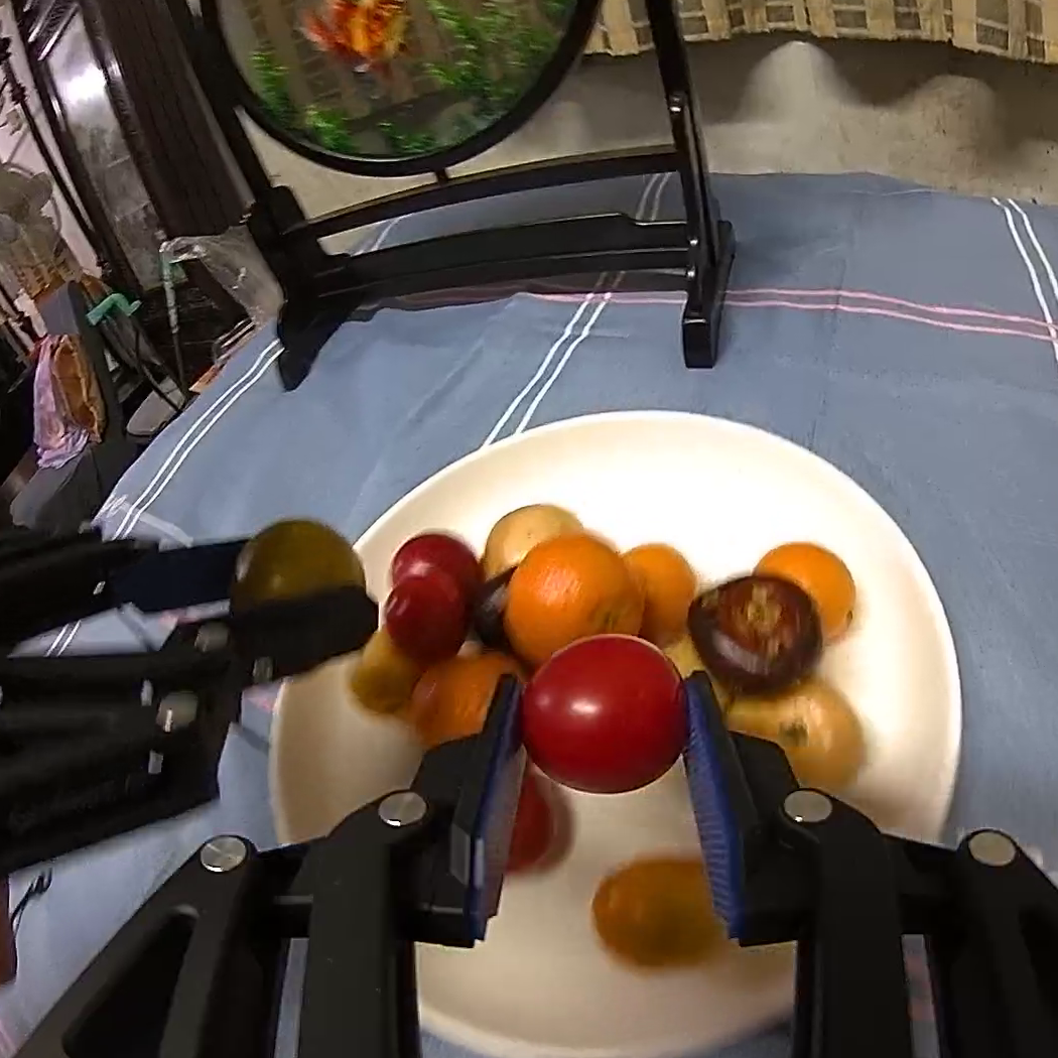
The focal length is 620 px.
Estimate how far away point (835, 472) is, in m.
0.229
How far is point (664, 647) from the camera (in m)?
0.215
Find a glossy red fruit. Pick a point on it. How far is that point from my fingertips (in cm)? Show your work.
Where the fingertips would meet: at (612, 705), depth ≈ 12.9 cm
Glossy red fruit: at (605, 712), depth ≈ 10.4 cm
Forward = object depth - fingertip depth = 10.4 - 12.9 = -2.5 cm
Right of the fingertips ≈ -0.2 cm
Down from the fingertips ≈ -0.6 cm
Straight-line distance = sqrt(forward^2 + right^2 + down^2) = sqrt((-2.5)^2 + (-0.2)^2 + (-0.6)^2) = 2.6 cm
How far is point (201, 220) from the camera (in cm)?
112.4
